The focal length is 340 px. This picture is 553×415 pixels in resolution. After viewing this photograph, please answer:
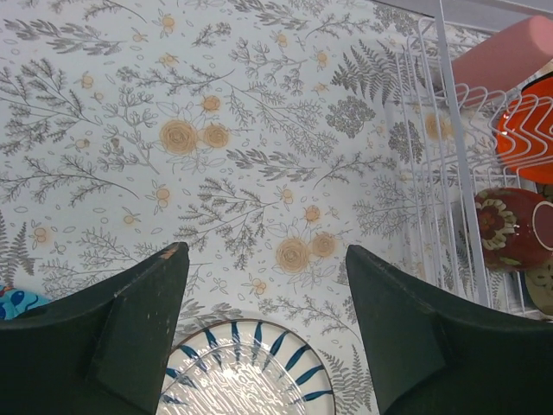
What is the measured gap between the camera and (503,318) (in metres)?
0.071

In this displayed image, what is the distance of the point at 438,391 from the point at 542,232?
426 millimetres

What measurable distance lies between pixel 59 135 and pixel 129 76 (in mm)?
95

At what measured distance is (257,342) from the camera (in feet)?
1.151

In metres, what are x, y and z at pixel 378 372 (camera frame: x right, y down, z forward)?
(0.035, 0.052, 0.109)

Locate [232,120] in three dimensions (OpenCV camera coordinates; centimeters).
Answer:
(-4.4, -10.4, 39.1)

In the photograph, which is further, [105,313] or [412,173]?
[412,173]

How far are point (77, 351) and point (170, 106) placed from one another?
1.133 feet

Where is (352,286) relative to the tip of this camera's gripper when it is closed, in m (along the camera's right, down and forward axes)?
(0.036, 0.014, -0.007)

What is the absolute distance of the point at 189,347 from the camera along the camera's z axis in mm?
328

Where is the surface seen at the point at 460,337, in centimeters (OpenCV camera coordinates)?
(3.5, 2.3, 6.2)

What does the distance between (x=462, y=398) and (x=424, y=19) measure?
0.592 m

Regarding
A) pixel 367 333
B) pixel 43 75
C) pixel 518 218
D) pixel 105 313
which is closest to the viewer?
pixel 105 313

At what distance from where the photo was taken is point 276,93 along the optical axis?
0.415m

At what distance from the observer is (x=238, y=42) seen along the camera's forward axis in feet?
1.346

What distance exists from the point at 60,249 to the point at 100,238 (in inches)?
1.41

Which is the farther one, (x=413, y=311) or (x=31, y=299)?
(x=31, y=299)

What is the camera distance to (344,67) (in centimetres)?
45.3

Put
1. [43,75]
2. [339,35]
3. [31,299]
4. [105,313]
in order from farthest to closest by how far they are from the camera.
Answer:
[339,35], [43,75], [31,299], [105,313]

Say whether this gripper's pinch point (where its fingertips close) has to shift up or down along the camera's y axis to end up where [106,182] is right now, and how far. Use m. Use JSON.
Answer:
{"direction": "up", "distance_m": 0.046}

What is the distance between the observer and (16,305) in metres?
0.291

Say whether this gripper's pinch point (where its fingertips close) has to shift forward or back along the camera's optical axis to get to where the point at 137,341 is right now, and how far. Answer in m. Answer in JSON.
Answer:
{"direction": "back", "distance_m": 0.054}

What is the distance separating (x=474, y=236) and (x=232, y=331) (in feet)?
0.846

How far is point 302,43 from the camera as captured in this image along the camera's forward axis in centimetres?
43.8

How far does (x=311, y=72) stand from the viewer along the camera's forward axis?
43.5 centimetres

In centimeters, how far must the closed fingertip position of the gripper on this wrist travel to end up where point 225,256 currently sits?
22.2

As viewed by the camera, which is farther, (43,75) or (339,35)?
(339,35)
